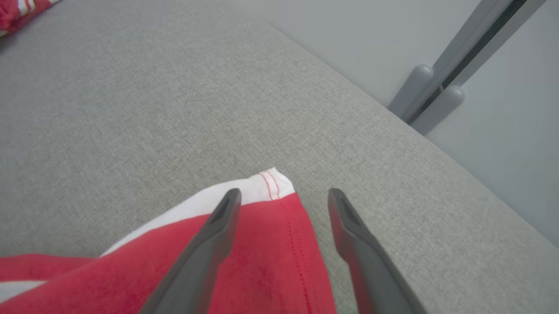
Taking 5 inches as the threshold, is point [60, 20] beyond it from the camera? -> Yes.
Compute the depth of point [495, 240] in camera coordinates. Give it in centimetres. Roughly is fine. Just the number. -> 16
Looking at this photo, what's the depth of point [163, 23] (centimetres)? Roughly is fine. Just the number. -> 24
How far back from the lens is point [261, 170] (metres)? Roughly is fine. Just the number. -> 0.16
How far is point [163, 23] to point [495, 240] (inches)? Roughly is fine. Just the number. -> 15
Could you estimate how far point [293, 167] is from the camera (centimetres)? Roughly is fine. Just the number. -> 16
